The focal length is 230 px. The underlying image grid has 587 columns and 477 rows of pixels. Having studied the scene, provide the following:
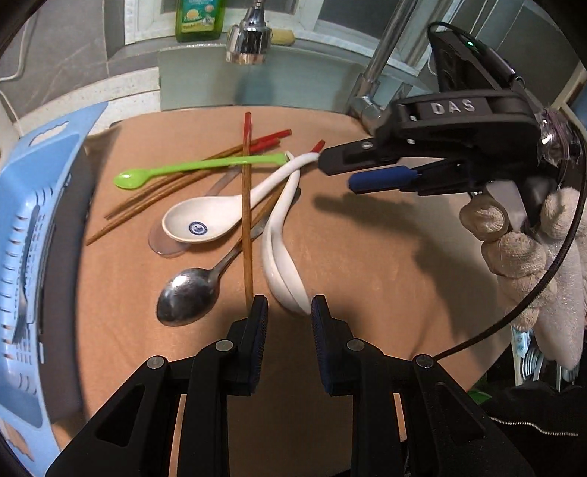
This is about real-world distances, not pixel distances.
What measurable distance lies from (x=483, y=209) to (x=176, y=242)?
223 millimetres

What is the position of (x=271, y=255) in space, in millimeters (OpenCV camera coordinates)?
(-17, 13, 172)

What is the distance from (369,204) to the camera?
234mm

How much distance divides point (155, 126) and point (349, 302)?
298 millimetres

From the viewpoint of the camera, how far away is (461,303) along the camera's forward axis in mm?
208

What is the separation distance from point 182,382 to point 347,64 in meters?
0.426

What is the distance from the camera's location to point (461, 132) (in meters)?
0.081

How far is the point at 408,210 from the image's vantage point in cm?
24.8

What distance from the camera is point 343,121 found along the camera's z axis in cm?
30.6

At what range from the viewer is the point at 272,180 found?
19.6 cm

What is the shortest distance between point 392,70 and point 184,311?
70.0 centimetres

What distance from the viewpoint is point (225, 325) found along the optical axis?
5.85 inches

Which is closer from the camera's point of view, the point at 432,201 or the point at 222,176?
the point at 222,176

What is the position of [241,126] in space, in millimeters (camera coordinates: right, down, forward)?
(-62, -135, 248)

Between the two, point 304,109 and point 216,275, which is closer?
point 216,275

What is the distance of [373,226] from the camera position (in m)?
0.222

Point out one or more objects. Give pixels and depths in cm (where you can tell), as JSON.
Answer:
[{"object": "green soap bottle", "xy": [198, 13]}, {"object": "tan mat", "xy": [368, 275], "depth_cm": 19.4}, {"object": "green plastic spoon", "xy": [213, 163], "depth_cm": 19.3}, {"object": "metal spoon", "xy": [187, 293], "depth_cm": 14.1}, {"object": "blue basket", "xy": [22, 237]}]

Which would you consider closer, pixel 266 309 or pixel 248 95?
pixel 266 309
